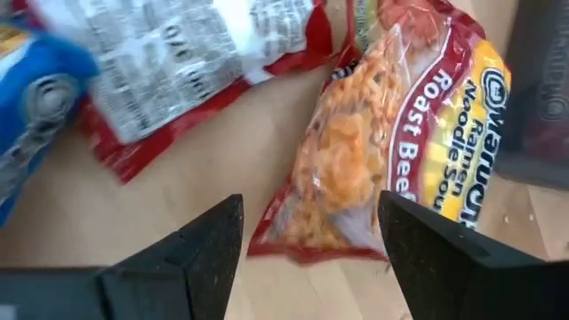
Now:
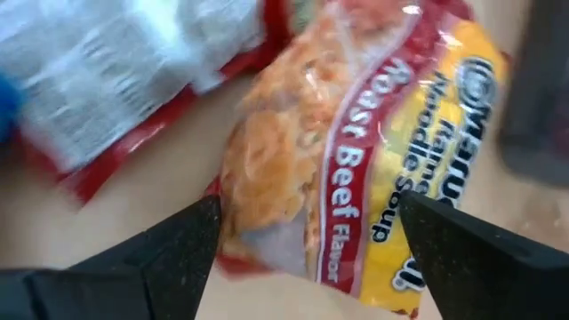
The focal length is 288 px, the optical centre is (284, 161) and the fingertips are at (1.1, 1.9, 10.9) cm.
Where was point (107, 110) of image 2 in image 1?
[171, 90]
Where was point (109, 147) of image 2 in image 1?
[166, 124]
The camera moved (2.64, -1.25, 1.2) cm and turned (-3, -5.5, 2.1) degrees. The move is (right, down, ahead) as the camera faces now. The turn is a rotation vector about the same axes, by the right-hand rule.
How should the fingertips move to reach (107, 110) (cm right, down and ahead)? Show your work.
Same point in image 1: (171, 90)
Lens distortion: small
Corrected for the turn = (171, 90) rotated by (3, 5.5, -2.1) degrees = (198, 80)
Parallax in x = 198 - 107 = 91 px
Pixels from centre = 198 - 284 = -86 px
Depth = (focal length * move right - pixels from centre * move ahead) / parallax = (288 * 2.64 - (-86) * 1.2) / 91 = (760.32 - (-103.2)) / 91 = 863.52 / 91 = 9.5 cm
Right of the camera = (x - centre x) * depth / focal length = (107 - 284) * 9.5 / 288 = -5.8 cm
Down from the camera = (y - centre y) * depth / focal length = (110 - 161) * 9.5 / 288 = -1.7 cm
From the fingertips = (right, down, depth) - fingertips = (-5.8, -1.7, 9.5) - (1.1, 1.9, 10.9) = (-6.9, -3.6, -1.4) cm
Between the fingers? no
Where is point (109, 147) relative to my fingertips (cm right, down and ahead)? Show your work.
Same point in image 1: (166, 124)
Lens distortion: small
Corrected for the turn = (166, 124) rotated by (3, 5.5, -2.1) degrees = (195, 114)
Parallax in x = 195 - 109 = 86 px
Pixels from centre = 195 - 284 = -89 px
Depth = (focal length * move right - pixels from centre * move ahead) / parallax = (288 * 2.64 - (-89) * 1.2) / 86 = (760.32 - (-106.8)) / 86 = 867.12 / 86 = 10.1 cm
Right of the camera = (x - centre x) * depth / focal length = (109 - 284) * 10.1 / 288 = -6.1 cm
Down from the camera = (y - centre y) * depth / focal length = (147 - 161) * 10.1 / 288 = -0.5 cm
From the fingertips = (right, down, depth) - fingertips = (-6.1, -0.5, 10.1) - (1.1, 1.9, 10.9) = (-7.2, -2.4, -0.8) cm
Between the fingers? no
